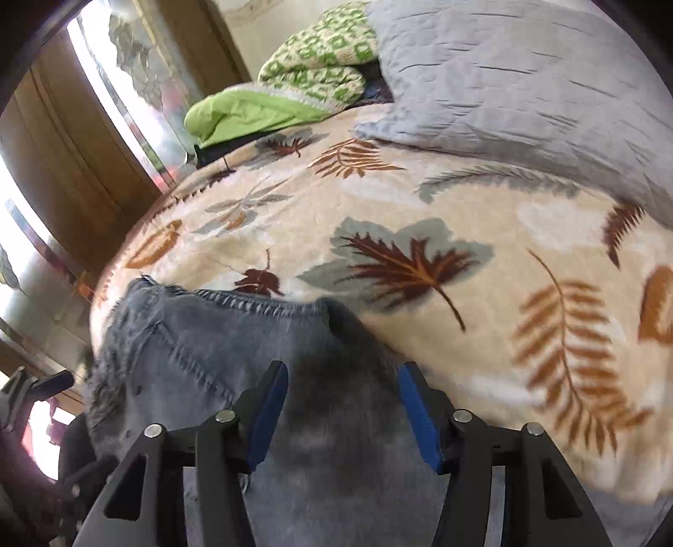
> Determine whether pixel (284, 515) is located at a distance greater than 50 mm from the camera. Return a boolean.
True
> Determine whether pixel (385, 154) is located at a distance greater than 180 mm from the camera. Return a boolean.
True
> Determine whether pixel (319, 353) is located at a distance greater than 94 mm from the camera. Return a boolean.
True
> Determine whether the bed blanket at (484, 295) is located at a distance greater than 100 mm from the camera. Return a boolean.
True
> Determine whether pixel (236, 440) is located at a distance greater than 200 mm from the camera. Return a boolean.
False
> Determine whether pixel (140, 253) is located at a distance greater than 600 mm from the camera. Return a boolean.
False
